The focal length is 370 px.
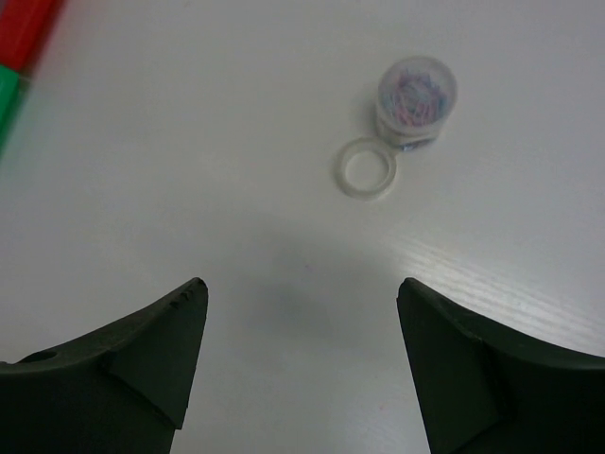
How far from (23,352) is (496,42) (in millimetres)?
535

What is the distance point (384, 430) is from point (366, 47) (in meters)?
0.330

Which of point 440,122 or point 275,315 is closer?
point 440,122

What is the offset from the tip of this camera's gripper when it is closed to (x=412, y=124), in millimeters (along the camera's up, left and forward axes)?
(101, -80, 126)

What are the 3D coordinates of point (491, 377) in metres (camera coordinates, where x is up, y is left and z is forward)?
(-0.030, -0.038, 0.076)

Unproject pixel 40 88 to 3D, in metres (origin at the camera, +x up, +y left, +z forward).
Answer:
(0.156, 0.294, 0.406)

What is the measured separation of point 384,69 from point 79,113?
1.040 ft

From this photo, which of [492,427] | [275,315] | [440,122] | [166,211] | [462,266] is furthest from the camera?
[166,211]

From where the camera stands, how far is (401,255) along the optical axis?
0.309m

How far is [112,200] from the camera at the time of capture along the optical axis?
14.60 inches

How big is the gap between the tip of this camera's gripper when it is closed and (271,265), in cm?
18.4

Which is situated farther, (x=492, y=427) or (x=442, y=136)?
(x=442, y=136)

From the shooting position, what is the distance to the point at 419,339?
0.401 feet

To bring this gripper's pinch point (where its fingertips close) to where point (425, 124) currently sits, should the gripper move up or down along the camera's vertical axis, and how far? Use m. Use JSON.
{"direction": "up", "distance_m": 0.100}

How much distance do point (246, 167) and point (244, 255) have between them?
0.268 ft

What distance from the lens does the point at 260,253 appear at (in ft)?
1.094

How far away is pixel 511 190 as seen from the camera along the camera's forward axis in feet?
0.977

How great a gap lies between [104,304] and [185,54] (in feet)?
0.857

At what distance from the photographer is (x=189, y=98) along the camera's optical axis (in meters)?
0.367

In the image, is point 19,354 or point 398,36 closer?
point 398,36

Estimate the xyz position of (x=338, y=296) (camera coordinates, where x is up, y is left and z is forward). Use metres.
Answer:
(-0.057, -0.027, 0.315)

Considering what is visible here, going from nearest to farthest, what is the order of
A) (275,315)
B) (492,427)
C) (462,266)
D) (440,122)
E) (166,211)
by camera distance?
(492,427)
(440,122)
(462,266)
(275,315)
(166,211)

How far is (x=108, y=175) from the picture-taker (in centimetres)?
37.5

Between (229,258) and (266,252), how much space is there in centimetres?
3.6

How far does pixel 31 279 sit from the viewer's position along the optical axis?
0.379 meters

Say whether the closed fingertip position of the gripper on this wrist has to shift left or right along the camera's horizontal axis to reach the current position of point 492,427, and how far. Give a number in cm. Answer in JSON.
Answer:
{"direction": "right", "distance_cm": 4.0}

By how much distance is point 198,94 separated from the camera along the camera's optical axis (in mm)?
365
